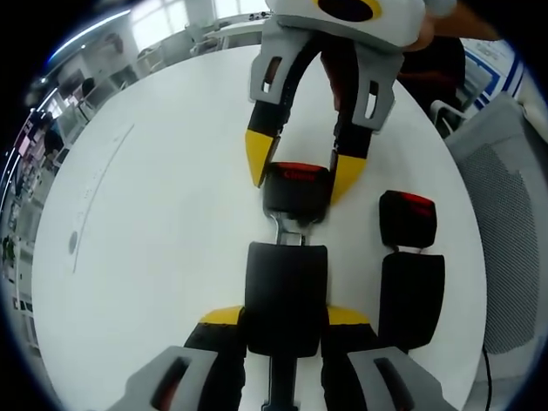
- nearest to cam (the spot at pixel (160, 178)|the spot at pixel (135, 252)): The spot at pixel (135, 252)
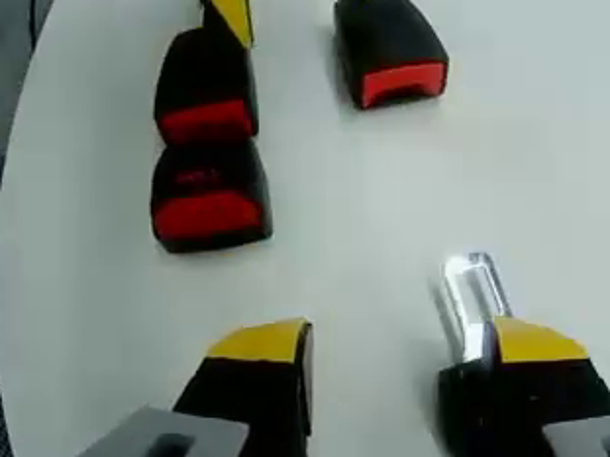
- nearest to cam (the spot at pixel (116, 365)|the spot at pixel (442, 87)): The spot at pixel (116, 365)
